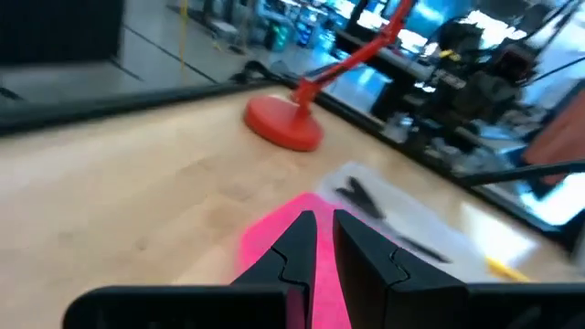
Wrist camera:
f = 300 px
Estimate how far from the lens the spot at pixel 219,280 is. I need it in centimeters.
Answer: 24.6 centimeters
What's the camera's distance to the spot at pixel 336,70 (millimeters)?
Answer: 522 millimeters
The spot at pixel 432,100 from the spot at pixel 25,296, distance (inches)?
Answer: 27.6 inches
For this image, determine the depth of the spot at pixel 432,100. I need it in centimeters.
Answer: 64.7 centimeters
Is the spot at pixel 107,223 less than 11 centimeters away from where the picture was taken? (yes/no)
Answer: no
